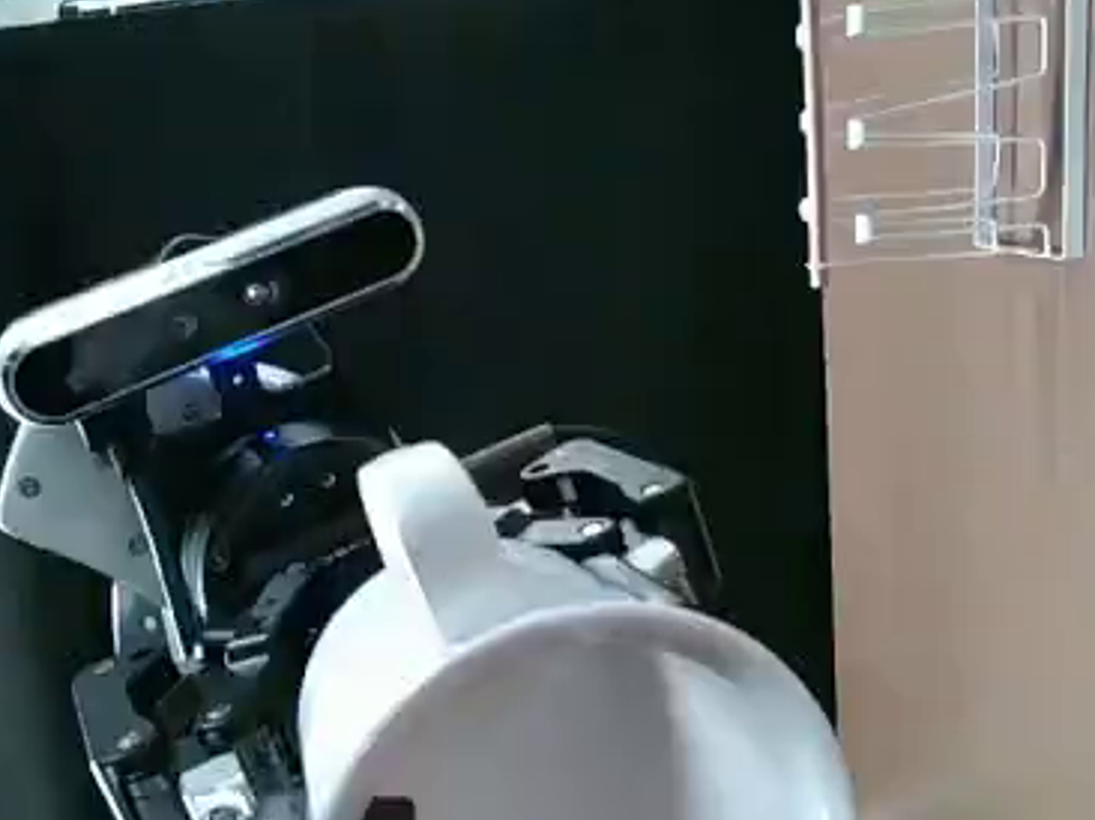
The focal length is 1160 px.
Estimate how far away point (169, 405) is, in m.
0.287
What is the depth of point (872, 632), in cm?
135.3
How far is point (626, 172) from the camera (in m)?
1.325
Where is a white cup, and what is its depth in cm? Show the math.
Position in the image: (623, 779)
Endpoints: (302, 689), (849, 775)
Apparent size = √((849 − 302)² + (775 − 689)²) = 554 px
Real size ≈ 8.5 cm
Distance from the camera = focal length × real size ÷ apparent size = 1160 × 8.5 ÷ 554 = 17.8 cm
